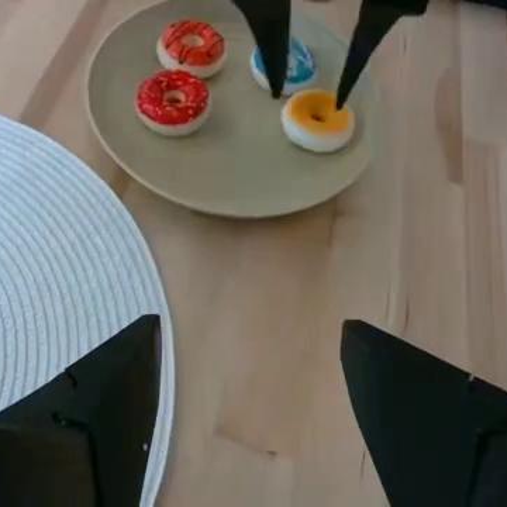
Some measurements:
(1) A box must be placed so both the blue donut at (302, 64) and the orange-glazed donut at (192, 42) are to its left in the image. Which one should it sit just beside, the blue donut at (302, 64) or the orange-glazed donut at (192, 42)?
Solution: the blue donut
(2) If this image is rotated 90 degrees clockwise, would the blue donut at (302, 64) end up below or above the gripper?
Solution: below
